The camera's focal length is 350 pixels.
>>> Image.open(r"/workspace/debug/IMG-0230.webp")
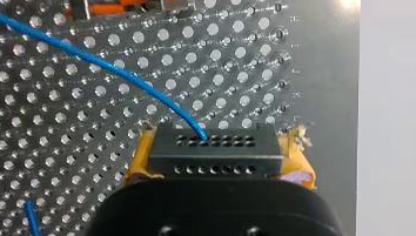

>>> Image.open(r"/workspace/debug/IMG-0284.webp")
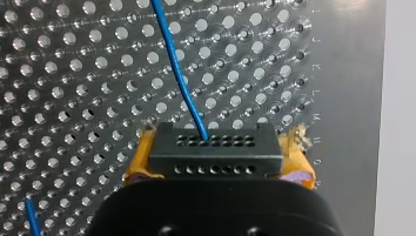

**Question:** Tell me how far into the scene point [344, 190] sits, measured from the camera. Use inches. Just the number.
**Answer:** 11.9

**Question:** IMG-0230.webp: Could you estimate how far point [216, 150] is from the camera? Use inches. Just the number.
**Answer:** 4.6

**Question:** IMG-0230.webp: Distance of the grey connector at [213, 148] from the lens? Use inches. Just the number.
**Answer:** 4.7

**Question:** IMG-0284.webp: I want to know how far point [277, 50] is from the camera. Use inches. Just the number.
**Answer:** 10.5

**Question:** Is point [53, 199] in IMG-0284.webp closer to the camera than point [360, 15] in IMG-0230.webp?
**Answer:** Nope.

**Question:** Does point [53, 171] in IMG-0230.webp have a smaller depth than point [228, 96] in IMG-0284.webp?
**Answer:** Nope.

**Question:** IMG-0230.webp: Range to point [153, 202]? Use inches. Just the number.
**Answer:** 3.2

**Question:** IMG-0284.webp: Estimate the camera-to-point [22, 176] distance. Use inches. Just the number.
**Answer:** 12.3

